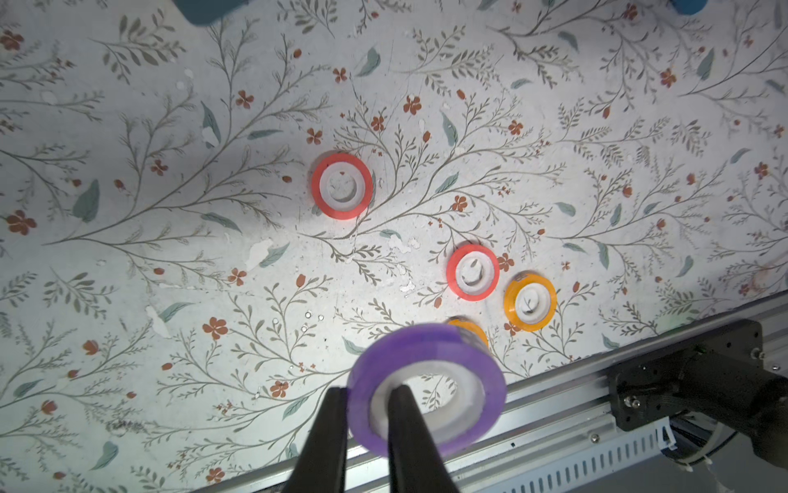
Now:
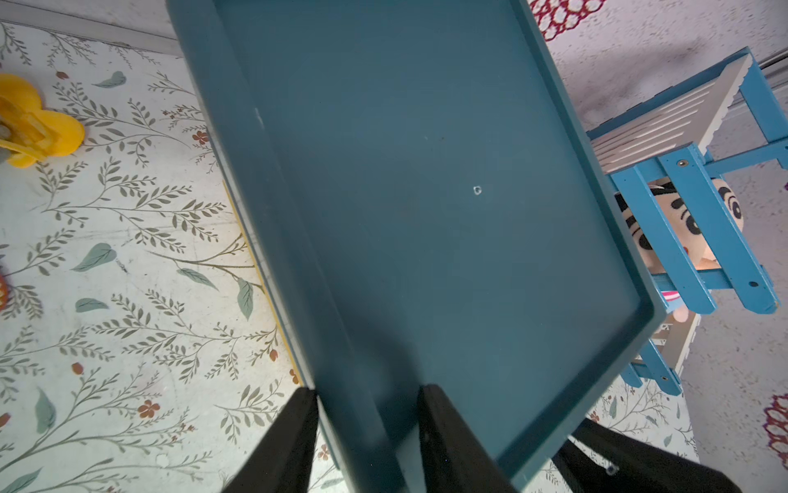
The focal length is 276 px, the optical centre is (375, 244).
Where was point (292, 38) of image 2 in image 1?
out of view
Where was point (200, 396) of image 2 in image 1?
[71, 27]
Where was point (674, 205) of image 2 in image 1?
out of view
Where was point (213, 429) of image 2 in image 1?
[99, 65]
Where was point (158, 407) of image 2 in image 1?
[27, 39]
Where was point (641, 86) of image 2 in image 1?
out of view
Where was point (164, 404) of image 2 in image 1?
[33, 35]
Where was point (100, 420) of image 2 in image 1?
out of view
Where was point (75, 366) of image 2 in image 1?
out of view
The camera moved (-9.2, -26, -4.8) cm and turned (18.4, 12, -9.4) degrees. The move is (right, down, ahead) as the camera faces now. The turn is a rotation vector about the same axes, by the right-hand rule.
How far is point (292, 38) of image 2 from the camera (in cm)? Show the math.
Same point in image 1: out of view, so can't triangulate
Estimated depth ≈ 10.0 cm
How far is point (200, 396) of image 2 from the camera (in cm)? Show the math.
Same point in image 1: (71, 27)
Lens distortion: small, but non-square pixels can throw off triangulation
Estimated depth ≈ 25.3 cm
